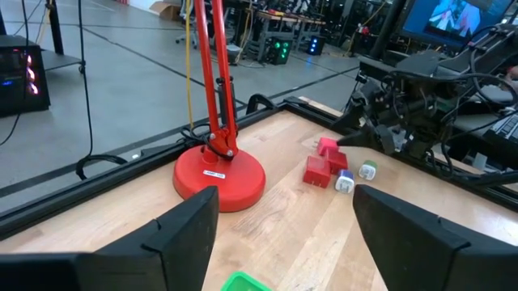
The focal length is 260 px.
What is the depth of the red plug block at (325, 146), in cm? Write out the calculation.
True size ≈ 4.2 cm
Endpoints: (317, 146), (337, 146)
Size in the image = 337 - 317 = 20 px
Distance from the camera = focal length * true size / size in the image = 260 * 4.2 / 20 = 54.6 cm
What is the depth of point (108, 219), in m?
0.313
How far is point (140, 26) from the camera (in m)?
5.017
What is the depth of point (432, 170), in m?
0.615
